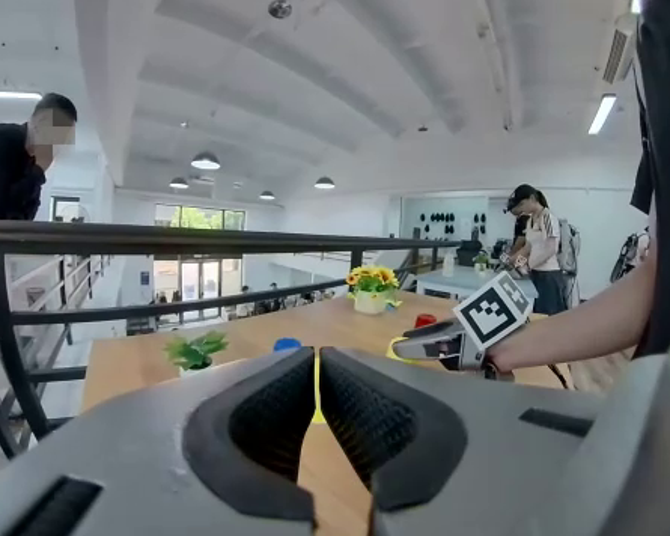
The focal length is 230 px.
Depth comparison of the surface at 146,104 and the surface at 470,116: the farther is the surface at 470,116.
Depth comparison of the surface at 435,357 and the surface at 414,59: the farther is the surface at 414,59.
Depth comparison of the surface at 143,116 and the surface at 458,199: the farther is the surface at 458,199.
The surface at 143,116 lies at a distance from the surface at 414,59 of about 5.26 meters.
The z-distance from the camera to the surface at 131,122 is 3.07 meters.
